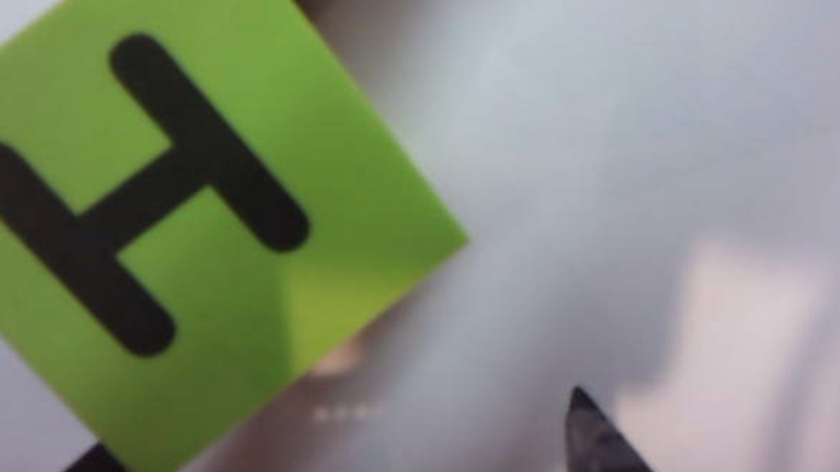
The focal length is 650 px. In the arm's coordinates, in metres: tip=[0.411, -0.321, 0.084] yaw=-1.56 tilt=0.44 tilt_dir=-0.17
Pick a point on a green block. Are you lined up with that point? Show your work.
Green block: at (254, 306)
Where the gripper would land: (375, 322)
Error right in the picture ≈ -0.015 m
Error up in the picture ≈ 0.021 m
Picture right, in the arm's axes = (cos(yaw), sin(yaw)) = (cos(-1.56), sin(-1.56)) = (0.011, -1.000)
Picture up, in the arm's axes = (-sin(yaw), cos(yaw)) = (1.000, 0.011)
Move = error right · picture right + error up · picture up = -0.015 · (0.011, -1.000) + 0.021 · (1.000, 0.011) = (0.021, 0.015) m
New position = tip + move = (0.411, -0.321) + (0.021, 0.015) = (0.432, -0.306) m
Distance to move = √(0.021² + 0.015²) = 0.026 m
Lined up (within 0.02 m)? 0.026 ≥ 0.02, so no
